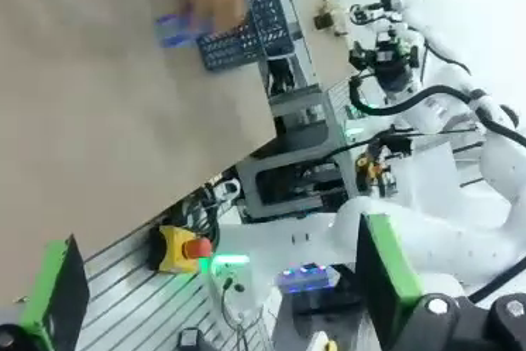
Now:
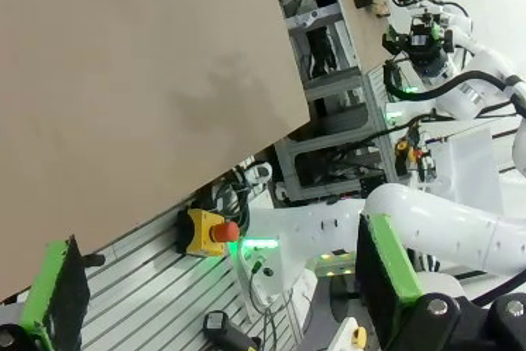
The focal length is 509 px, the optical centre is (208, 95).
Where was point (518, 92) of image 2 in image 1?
[483, 105]
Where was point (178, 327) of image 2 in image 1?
[152, 345]
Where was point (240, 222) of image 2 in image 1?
[211, 238]
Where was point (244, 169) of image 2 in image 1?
[213, 186]
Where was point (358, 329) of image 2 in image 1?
[329, 343]
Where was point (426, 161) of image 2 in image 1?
[386, 176]
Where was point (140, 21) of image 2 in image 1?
[114, 37]
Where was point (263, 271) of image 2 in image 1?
[234, 287]
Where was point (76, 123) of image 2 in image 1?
[55, 138]
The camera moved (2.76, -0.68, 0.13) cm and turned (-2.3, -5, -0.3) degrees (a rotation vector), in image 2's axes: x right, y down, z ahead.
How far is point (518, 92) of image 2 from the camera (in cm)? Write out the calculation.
Match in image 1: (483, 105)
Lens distortion: too large to triangulate
Estimated depth ≈ 91.9 cm
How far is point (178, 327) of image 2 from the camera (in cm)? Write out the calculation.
Match in image 1: (152, 345)
Lens distortion: too large to triangulate
Estimated depth ≈ 84.3 cm
